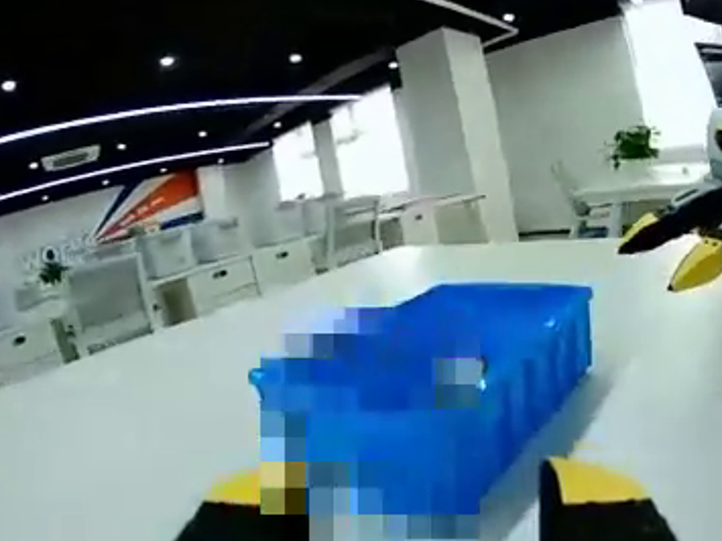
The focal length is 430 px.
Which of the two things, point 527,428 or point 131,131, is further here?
point 131,131

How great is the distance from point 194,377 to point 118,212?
6836 millimetres

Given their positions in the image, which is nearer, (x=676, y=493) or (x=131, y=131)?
(x=676, y=493)

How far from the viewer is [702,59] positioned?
648 millimetres

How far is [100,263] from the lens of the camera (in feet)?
5.951

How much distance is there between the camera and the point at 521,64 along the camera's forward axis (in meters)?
4.429

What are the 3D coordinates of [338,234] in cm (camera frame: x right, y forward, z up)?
(-14.6, 275.6, 22.7)

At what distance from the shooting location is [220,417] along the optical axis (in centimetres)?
39.9

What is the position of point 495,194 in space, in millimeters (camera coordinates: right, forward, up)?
(1377, 4234, 793)

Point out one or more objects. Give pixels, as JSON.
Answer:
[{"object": "white table", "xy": [5, 478]}]

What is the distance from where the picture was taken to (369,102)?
5801mm

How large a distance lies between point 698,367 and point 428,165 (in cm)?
441.7

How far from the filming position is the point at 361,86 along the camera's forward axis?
5.667m

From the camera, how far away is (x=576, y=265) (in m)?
0.664

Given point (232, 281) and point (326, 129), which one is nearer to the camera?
point (232, 281)

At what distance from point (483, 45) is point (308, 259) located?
369.2 cm

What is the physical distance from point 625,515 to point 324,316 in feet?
2.175

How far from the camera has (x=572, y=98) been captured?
4.093m
